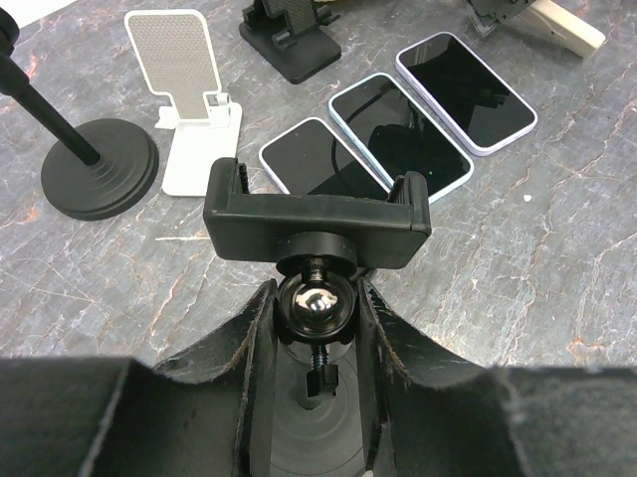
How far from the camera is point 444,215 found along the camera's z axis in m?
0.352

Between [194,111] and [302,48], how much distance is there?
0.499ft

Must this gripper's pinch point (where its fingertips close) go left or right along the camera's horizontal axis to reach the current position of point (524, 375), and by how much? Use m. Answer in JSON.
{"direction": "right", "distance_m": 0.019}

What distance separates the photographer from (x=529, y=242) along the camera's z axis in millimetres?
337

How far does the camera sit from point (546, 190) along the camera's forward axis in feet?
1.167

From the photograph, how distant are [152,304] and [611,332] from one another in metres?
0.376

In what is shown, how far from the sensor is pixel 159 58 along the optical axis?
32.0 centimetres

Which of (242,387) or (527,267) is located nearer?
(242,387)

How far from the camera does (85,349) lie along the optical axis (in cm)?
32.3

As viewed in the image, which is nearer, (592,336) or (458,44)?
(592,336)

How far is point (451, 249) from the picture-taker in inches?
13.33

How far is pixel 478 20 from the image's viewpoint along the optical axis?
14.84 inches

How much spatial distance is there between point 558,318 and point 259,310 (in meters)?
0.293

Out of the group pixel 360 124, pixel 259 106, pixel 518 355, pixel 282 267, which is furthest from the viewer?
pixel 259 106

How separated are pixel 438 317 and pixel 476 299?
0.035 m

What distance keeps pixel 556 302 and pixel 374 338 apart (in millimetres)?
289

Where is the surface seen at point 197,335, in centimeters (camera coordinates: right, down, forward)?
(-10.5, 7.9, 32.2)

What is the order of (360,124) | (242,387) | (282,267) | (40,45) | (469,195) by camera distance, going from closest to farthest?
1. (242,387)
2. (282,267)
3. (469,195)
4. (360,124)
5. (40,45)

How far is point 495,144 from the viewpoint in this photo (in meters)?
0.367

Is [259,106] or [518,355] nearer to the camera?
[518,355]

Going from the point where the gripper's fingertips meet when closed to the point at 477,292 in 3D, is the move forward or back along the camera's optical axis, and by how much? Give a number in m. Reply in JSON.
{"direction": "forward", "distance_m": 0.174}

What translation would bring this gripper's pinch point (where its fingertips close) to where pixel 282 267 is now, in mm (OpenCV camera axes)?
(-12, -9, -21)

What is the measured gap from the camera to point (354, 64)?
42.8 centimetres

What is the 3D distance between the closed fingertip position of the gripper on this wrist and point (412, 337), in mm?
65

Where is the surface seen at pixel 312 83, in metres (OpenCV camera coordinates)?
(-0.013, -0.168, 0.420)

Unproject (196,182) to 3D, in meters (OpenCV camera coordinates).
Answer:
(-0.122, -0.055, 0.371)

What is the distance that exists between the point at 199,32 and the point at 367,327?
0.974 feet
